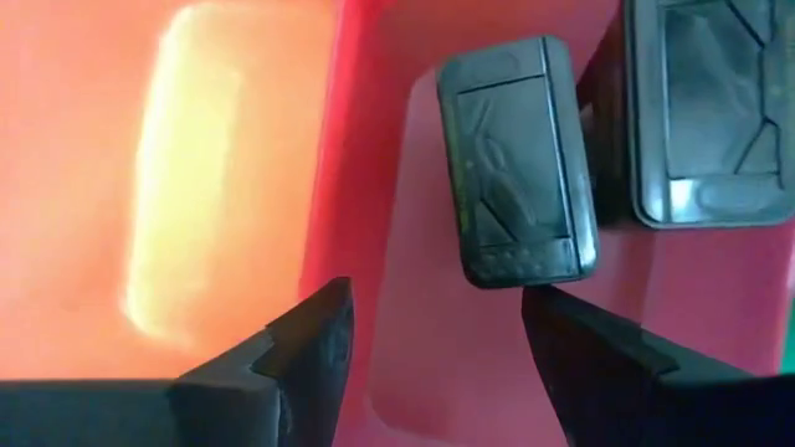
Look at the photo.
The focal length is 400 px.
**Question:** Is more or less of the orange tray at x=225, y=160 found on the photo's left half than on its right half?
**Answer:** More.

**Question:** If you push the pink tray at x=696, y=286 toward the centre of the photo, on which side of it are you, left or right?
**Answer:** Right.

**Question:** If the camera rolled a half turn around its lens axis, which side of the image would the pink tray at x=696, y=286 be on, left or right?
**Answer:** Left.

